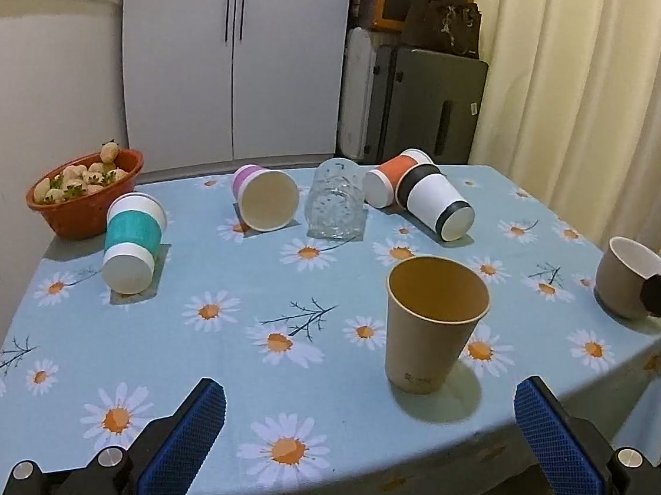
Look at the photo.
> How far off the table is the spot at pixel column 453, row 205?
It's 51 mm up.
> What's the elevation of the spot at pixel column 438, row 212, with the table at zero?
It's 38 mm up.
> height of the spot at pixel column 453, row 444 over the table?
Its height is 0 mm.
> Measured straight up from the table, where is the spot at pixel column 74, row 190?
Its height is 83 mm.
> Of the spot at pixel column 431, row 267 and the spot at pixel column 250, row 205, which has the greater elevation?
The spot at pixel column 431, row 267 is higher.
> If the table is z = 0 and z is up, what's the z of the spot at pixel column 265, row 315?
It's 0 mm up.
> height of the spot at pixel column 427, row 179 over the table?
Its height is 62 mm.
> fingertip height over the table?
The drop is 122 mm.
